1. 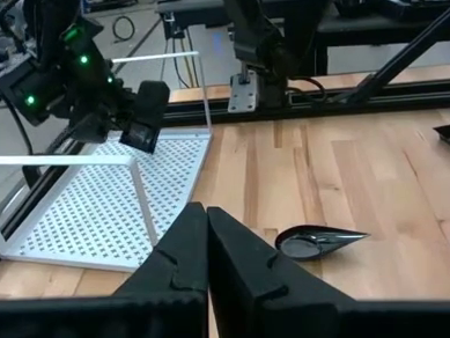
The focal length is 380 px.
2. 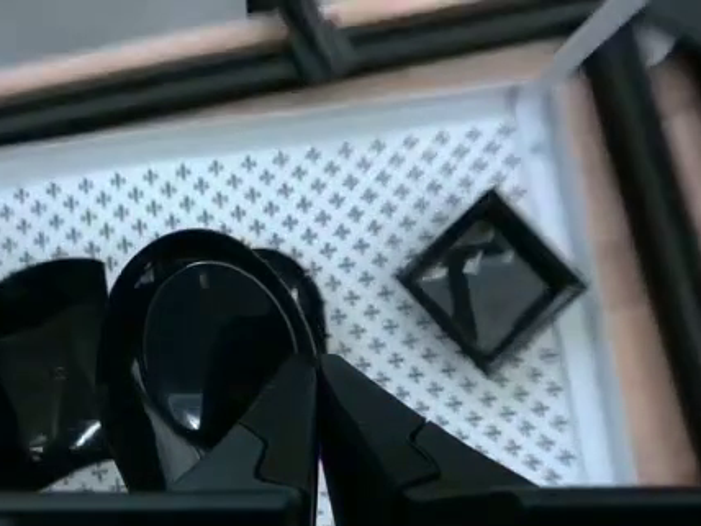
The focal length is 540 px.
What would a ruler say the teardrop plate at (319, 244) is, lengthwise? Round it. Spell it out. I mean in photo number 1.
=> Eight centimetres
